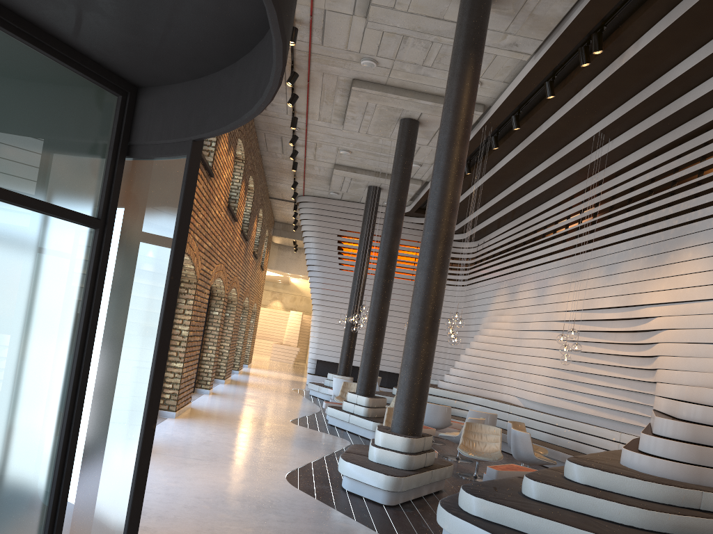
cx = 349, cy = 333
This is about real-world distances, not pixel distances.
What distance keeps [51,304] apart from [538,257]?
12.1 metres

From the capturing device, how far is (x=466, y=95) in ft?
23.4

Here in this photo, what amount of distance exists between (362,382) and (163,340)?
8.89 m

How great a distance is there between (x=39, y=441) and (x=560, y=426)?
10260mm

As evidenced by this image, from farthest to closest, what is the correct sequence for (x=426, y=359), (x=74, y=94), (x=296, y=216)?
(x=296, y=216)
(x=426, y=359)
(x=74, y=94)

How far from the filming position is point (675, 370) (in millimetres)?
7677

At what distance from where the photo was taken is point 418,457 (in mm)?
6956

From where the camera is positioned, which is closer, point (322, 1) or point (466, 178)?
point (322, 1)

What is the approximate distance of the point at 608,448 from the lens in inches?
409

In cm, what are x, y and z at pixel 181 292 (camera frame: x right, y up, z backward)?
(-269, 66, -982)

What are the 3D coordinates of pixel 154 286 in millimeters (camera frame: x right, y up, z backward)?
(-897, 215, -2833)

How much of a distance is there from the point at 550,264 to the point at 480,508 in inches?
331

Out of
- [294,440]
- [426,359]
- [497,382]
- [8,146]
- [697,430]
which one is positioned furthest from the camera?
[497,382]

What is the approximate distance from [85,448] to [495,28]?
7.46 metres

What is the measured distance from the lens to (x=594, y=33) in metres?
7.61

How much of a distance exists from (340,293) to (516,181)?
26.1 feet

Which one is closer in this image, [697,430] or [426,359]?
[697,430]

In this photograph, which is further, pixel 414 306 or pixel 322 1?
pixel 322 1

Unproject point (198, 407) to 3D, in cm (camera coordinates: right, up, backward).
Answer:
(-282, -138, -1146)

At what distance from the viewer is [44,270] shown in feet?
8.84

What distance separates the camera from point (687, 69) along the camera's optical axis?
7.43 m

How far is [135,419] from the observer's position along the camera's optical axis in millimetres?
2812

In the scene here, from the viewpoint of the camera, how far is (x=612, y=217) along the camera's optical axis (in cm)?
1054
